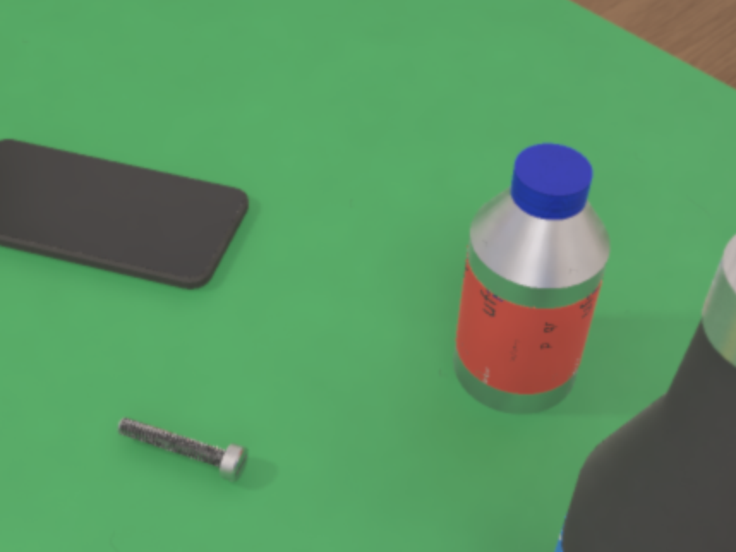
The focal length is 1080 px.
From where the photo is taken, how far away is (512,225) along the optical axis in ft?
1.365

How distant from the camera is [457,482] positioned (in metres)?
0.451

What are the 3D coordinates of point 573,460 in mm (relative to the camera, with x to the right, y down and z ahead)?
(89, 79, 460)

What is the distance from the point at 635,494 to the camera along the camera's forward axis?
0.263 m

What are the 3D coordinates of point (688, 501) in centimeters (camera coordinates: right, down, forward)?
(7.6, 5.3, 25.2)

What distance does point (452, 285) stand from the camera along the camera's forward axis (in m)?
0.529

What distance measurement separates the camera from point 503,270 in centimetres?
41.9

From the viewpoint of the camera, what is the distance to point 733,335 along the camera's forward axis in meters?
0.219

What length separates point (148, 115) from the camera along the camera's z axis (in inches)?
24.14

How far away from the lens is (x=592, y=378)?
491 mm

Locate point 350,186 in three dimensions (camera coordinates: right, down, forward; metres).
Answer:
(-0.009, -0.048, 0.577)

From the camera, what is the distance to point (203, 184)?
563 mm
